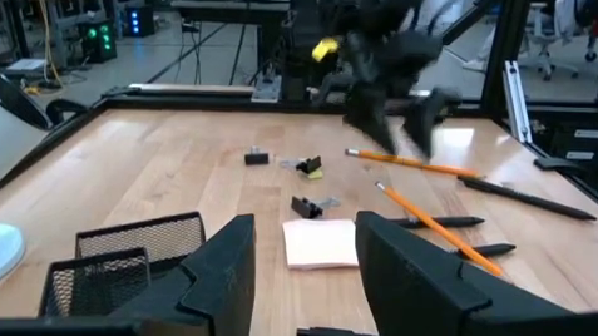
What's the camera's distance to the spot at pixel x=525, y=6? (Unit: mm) 685
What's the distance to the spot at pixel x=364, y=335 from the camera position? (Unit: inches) 12
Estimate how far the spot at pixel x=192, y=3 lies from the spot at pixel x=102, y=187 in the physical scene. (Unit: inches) 40
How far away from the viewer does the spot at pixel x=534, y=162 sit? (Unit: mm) 603
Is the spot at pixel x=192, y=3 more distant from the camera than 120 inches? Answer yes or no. No
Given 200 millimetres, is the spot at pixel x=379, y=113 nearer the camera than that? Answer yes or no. No
